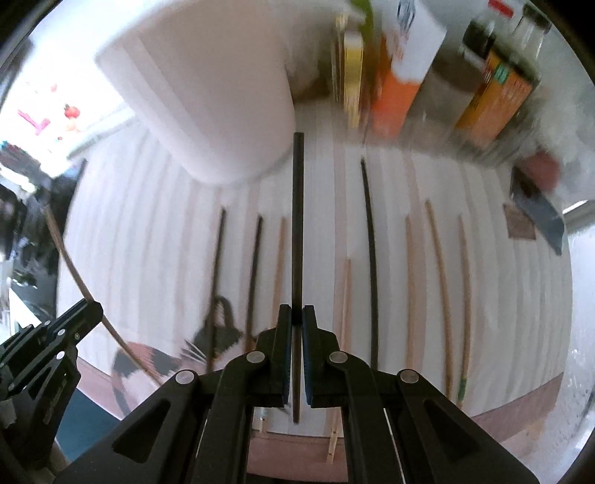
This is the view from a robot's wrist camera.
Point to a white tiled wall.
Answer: This photo doesn't show any white tiled wall.
